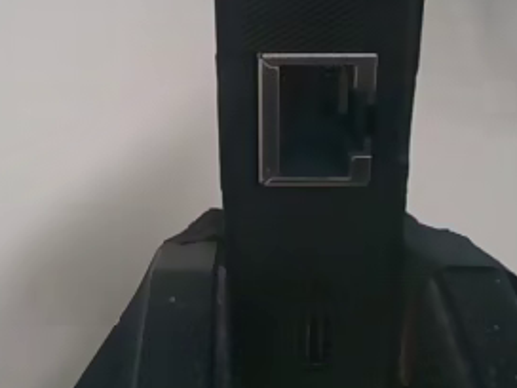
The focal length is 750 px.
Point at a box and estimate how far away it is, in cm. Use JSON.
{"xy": [318, 162], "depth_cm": 7.8}
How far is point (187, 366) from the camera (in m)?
0.067
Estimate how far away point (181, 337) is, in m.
0.070
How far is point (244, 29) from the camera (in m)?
0.075
